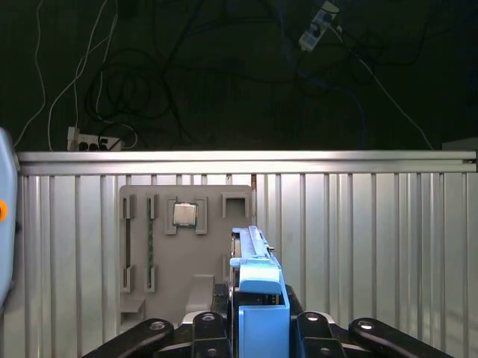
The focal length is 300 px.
The image puts the square silver processor chip at a depth of forty-five centimetres.
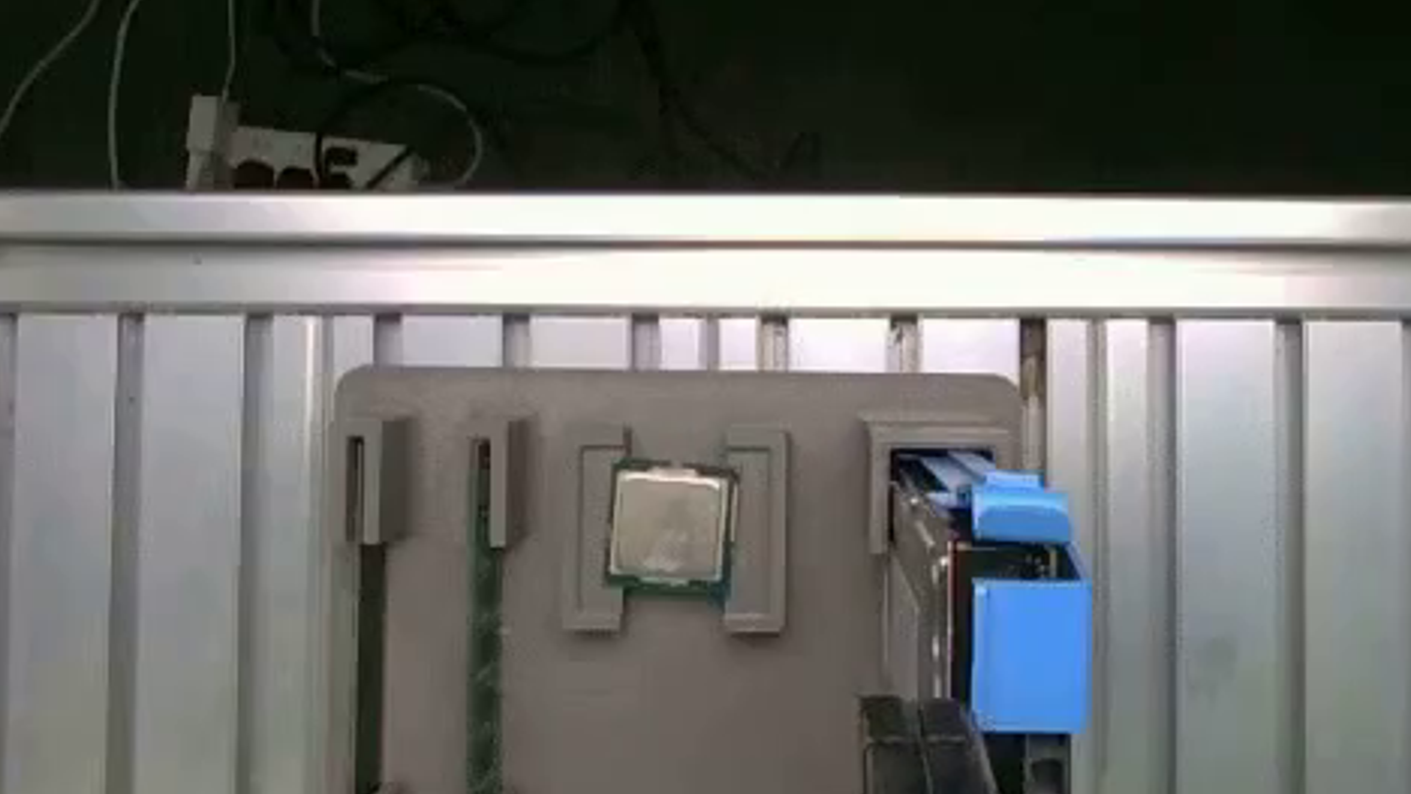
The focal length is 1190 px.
The image puts the grey parts holder at a depth of thirty-five centimetres.
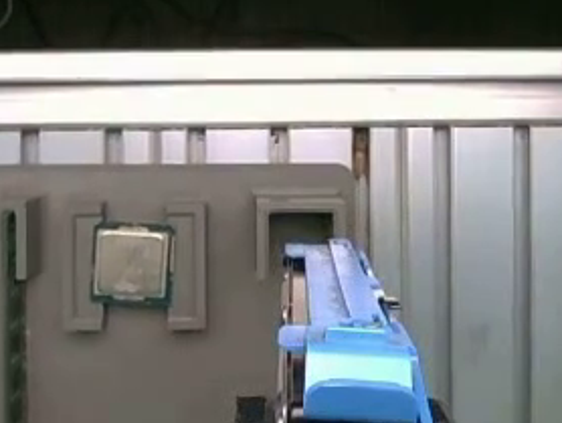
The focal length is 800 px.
The image puts the square silver processor chip at a depth of thirty-six centimetres.
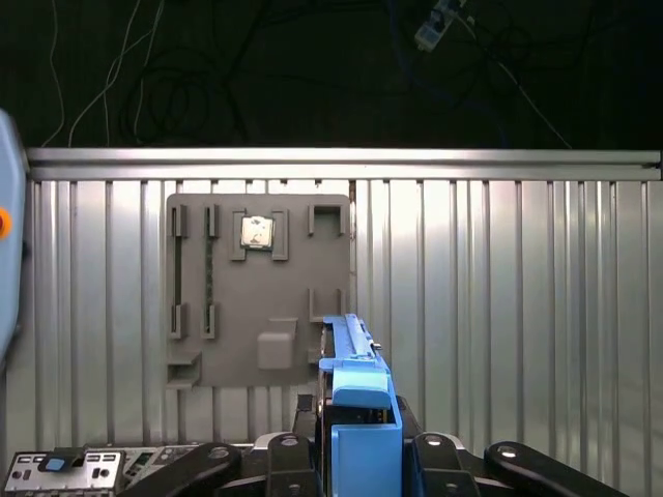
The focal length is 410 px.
The image puts the grey moulded fixture tray at [259, 263] at a depth of forty-six centimetres.
